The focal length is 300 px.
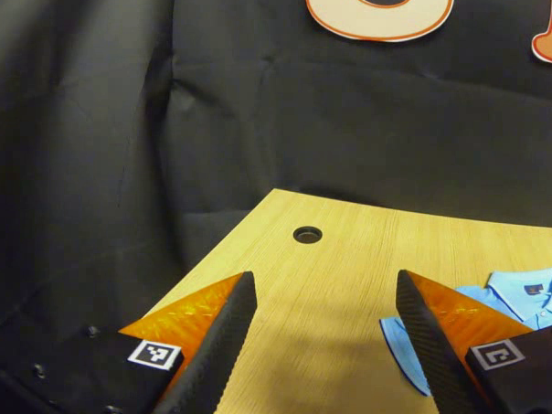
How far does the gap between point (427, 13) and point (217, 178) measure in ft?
1.945

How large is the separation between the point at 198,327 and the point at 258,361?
0.296 m

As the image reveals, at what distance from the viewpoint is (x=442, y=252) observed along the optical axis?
0.490 meters

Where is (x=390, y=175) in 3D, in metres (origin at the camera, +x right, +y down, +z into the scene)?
(0.241, -0.073, 0.578)

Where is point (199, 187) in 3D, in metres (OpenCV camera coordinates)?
(-0.181, -0.047, 0.673)

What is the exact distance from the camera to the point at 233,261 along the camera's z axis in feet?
1.699

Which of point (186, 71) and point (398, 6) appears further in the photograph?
point (186, 71)

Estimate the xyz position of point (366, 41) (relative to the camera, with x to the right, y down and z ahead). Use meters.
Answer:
(0.161, -0.347, 0.442)

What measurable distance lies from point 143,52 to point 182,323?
576mm

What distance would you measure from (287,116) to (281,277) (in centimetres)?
38.6

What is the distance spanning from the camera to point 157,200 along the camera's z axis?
2.033 ft

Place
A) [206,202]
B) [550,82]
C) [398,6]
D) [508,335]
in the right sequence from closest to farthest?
1. [508,335]
2. [550,82]
3. [398,6]
4. [206,202]

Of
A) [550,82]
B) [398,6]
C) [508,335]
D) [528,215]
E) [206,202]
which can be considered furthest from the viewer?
[206,202]

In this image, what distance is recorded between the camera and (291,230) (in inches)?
23.55

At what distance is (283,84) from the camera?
1.904 ft

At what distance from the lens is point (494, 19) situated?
0.283 metres

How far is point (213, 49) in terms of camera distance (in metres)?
0.526

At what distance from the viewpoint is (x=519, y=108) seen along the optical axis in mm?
349

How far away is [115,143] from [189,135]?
17.0cm

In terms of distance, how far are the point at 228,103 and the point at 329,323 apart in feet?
1.698

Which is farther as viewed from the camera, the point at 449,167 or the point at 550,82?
the point at 449,167

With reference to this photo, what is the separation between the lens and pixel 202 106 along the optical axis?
1.930 ft

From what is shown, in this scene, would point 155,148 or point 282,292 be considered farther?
point 155,148
